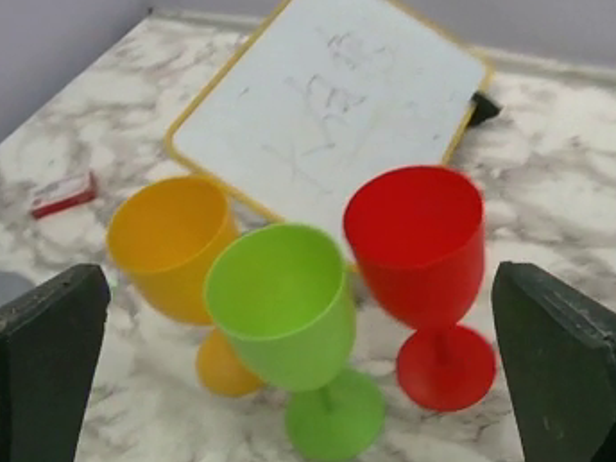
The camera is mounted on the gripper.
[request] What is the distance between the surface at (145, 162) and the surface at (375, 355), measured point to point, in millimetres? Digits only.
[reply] 370
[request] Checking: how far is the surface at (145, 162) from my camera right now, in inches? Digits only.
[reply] 30.8
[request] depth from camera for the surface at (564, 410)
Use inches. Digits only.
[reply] 4.3
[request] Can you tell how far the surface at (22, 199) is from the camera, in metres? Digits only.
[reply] 0.790
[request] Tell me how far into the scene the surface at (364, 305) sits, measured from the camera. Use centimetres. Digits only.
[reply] 58.3
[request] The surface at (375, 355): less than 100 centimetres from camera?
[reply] yes
